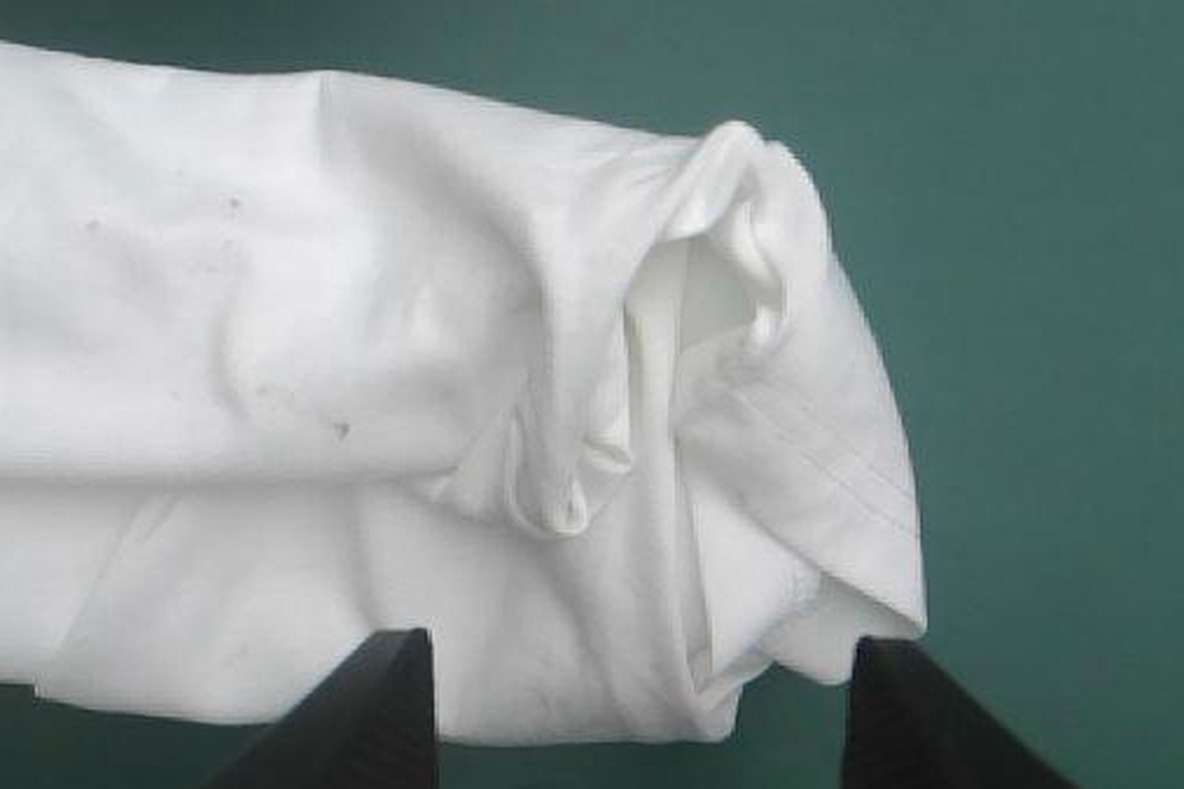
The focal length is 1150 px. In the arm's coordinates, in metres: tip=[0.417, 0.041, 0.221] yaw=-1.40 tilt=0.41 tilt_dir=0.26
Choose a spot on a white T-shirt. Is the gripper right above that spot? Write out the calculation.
White T-shirt: pixel (655, 484)
Where the gripper would land: (652, 581)
Gap right in the image ≈ 0.000 m
Gap up in the image ≈ 0.022 m
Image right, in the arm's axes = (cos(yaw), sin(yaw)) = (cos(-1.40), sin(-1.40)) = (0.170, -0.985)
Image up, in the arm's axes = (-sin(yaw), cos(yaw)) = (0.985, 0.170)
Move = gap right × image right + gap up × image up = 0.000 × (0.170, -0.985) + 0.022 × (0.985, 0.170) = (0.022, 0.004) m
Target = tip + move = (0.417, 0.041) + (0.022, 0.004) = (0.439, 0.045) m
Length of the move = √(0.022² + 0.004²) = 0.022 m
Lined up (within 0.02 m)? 0.022 ≥ 0.02, so no
